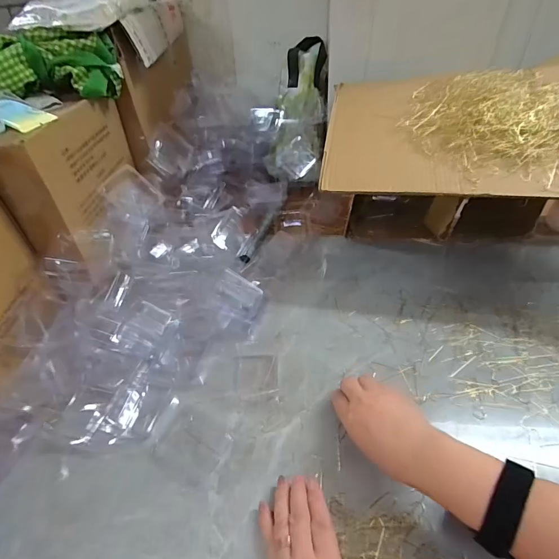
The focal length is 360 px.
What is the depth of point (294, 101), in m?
0.777
